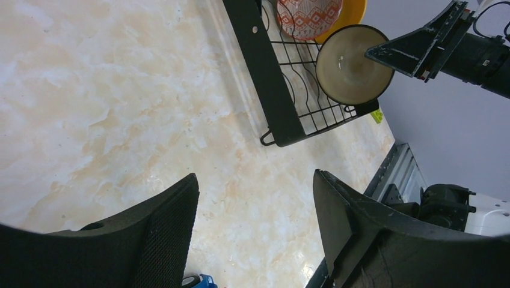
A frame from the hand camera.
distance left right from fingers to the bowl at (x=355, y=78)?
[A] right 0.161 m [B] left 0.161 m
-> A
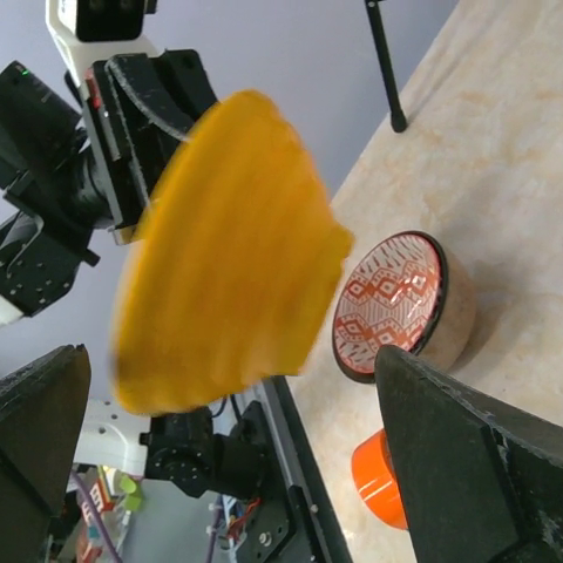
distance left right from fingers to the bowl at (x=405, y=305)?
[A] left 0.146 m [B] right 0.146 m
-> B
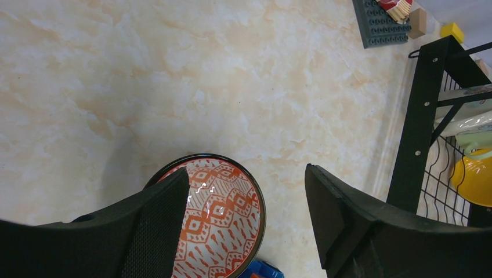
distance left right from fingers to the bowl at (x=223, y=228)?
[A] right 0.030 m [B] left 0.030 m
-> B
